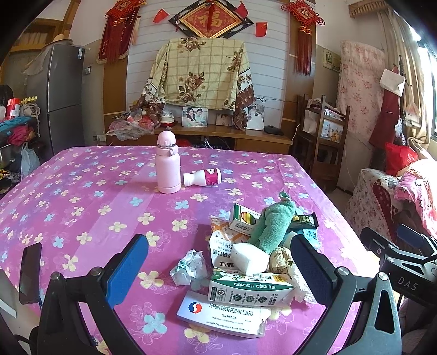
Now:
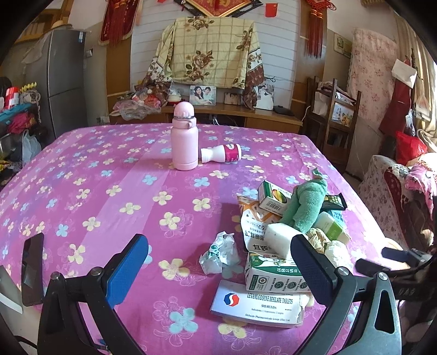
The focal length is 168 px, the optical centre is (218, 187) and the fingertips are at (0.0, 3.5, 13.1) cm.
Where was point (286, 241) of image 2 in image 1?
[245, 259]
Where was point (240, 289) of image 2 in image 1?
[203, 299]
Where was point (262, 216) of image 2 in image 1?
[232, 236]
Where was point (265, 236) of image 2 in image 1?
[231, 254]
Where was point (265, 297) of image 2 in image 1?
[226, 308]
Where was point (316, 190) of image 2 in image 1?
[282, 211]
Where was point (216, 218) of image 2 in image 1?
[191, 237]
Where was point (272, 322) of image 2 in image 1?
[233, 331]
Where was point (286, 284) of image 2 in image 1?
[244, 297]
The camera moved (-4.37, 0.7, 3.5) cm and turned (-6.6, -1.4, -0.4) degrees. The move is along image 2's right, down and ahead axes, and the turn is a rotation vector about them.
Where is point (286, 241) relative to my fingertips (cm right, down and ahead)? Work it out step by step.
Match in image 1: (245, 259)
Lens distortion: too large to triangulate
Estimated depth: about 19.7 cm
Right of the camera: about 8.8 cm
Down from the camera: about 7.0 cm
From the fingertips = (right, down, depth) - fingertips = (8.8, 7.0, 19.7) - (0.0, 3.5, 13.1) = (8.8, 3.5, 6.6) cm
Would closing now pinch that exact spot? no
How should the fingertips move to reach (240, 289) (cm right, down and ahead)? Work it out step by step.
Match in image 1: (203, 299)
Lens distortion: too large to triangulate
Estimated depth: about 17.9 cm
Right of the camera: about 2.7 cm
Down from the camera: about 12.6 cm
From the fingertips = (right, down, depth) - fingertips = (2.7, 12.6, 17.9) - (0.0, 3.5, 13.1) = (2.7, 9.1, 4.8) cm
Would closing now pinch that exact spot? no
